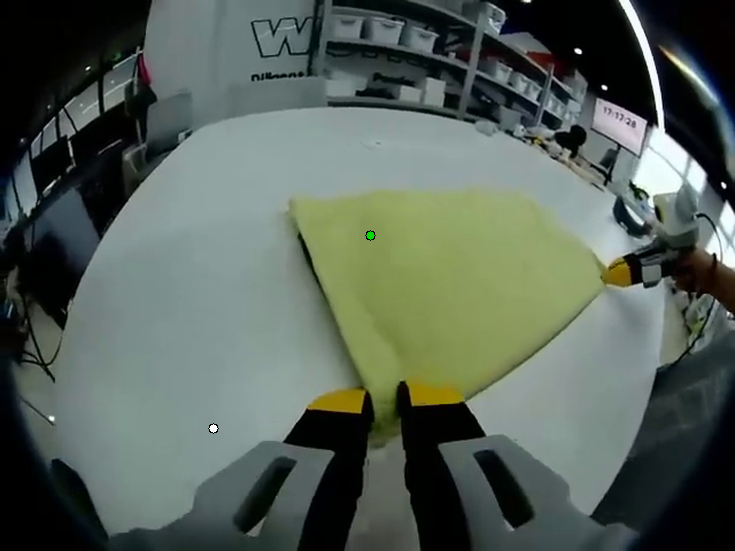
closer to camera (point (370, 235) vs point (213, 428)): point (213, 428)
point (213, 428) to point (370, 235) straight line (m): 0.18
